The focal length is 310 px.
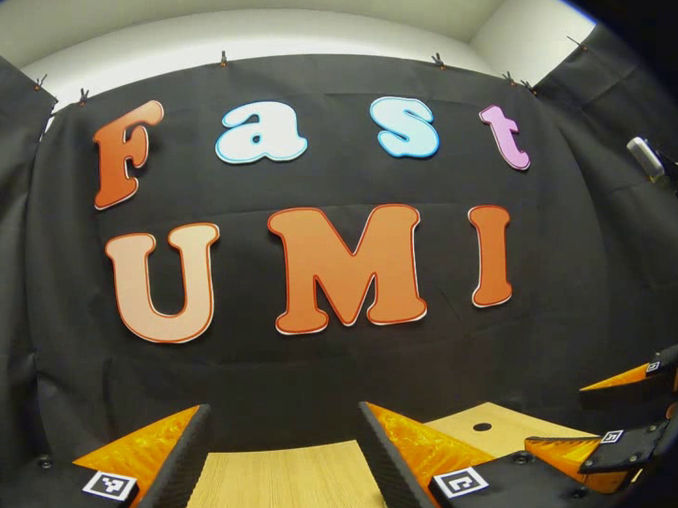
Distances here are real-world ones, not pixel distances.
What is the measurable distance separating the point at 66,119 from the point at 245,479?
1669mm

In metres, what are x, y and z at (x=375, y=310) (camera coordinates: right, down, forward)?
(0.111, 0.181, 0.851)

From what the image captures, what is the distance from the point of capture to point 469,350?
36.55 inches

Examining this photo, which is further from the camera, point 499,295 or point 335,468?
point 499,295

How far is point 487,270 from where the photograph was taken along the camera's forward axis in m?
0.96

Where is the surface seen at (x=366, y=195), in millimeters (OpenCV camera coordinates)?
(89, -206, 909)

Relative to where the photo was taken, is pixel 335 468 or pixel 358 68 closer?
pixel 335 468

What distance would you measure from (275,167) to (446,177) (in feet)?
1.90

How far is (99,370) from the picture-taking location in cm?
65.0

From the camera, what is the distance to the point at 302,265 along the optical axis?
81.0cm

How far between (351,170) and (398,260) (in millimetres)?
342

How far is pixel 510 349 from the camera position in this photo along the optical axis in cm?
97.8

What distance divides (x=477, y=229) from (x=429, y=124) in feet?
1.53

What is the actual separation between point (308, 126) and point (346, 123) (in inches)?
5.15

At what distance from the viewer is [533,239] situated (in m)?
1.06

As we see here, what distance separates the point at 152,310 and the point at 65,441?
0.68m

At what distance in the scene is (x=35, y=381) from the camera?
50.1cm

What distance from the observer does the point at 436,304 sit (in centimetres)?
90.9

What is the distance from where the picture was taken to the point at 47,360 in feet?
1.83

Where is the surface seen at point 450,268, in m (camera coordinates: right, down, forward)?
(0.368, 0.048, 0.932)
